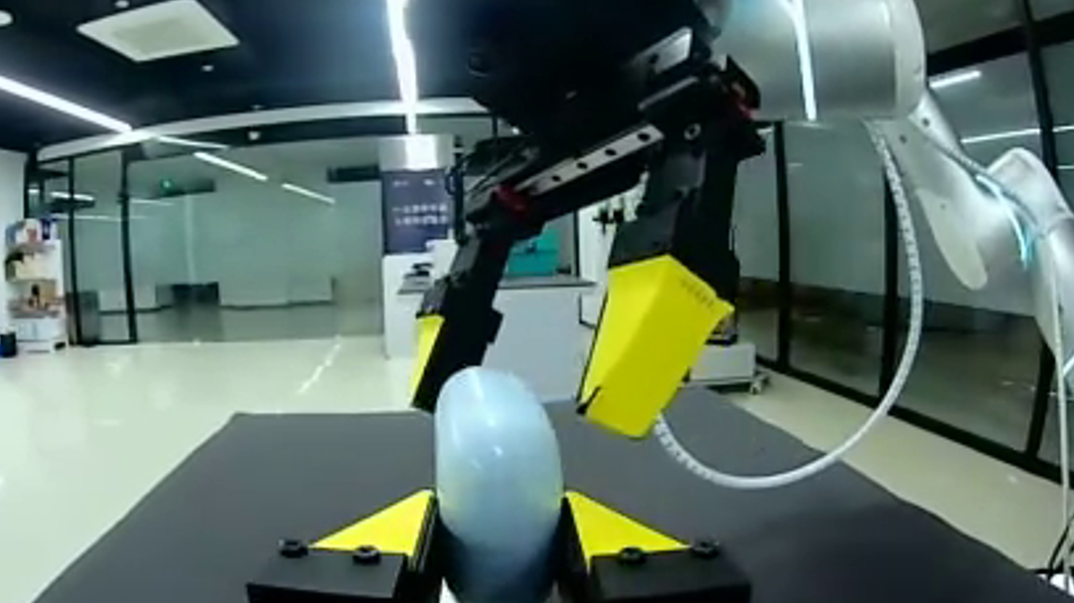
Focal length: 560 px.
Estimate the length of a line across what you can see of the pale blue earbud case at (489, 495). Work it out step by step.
Real size ≈ 2.5 cm
Endpoints: (435, 495), (564, 495)
Size in the image = 564 − 435 = 129 px
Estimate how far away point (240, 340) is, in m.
4.76
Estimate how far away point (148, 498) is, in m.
0.42
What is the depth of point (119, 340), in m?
4.64
